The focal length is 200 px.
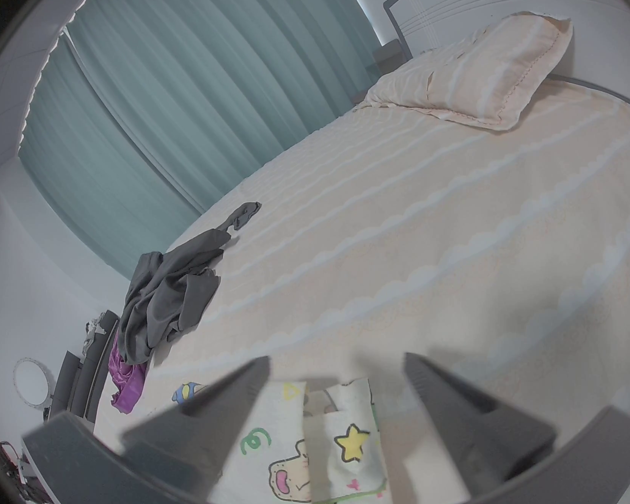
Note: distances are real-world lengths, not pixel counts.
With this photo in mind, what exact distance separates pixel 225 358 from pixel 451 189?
0.317 metres

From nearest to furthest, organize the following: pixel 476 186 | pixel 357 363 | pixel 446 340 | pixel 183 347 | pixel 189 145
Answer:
pixel 446 340 → pixel 357 363 → pixel 476 186 → pixel 183 347 → pixel 189 145

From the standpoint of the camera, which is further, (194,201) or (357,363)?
(194,201)

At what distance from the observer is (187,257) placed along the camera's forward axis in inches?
14.70

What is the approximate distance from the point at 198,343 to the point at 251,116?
4.440 ft

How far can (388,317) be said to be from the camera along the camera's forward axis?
13.5cm

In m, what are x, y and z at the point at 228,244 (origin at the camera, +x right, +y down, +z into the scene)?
(-0.205, -0.018, 0.450)

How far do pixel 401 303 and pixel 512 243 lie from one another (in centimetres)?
10.0

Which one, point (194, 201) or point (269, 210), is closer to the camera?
point (269, 210)

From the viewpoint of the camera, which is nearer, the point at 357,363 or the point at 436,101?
the point at 357,363

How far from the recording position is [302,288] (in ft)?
0.683

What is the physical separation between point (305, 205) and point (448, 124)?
29.8 centimetres

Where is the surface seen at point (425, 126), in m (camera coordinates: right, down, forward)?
(0.200, -0.236, 0.296)

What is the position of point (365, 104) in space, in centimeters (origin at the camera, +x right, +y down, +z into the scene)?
(18.8, -58.3, 64.9)

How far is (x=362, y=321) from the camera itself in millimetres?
144

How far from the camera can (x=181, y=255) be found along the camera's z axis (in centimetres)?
36.9

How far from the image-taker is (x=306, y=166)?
512 mm

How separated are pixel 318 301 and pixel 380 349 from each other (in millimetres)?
76

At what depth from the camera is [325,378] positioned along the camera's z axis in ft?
0.427

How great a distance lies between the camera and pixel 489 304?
3.77 inches

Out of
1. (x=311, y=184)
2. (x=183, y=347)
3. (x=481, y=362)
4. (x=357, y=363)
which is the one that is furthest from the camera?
(x=311, y=184)

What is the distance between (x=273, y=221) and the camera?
0.378 m

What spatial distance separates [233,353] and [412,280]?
203 millimetres
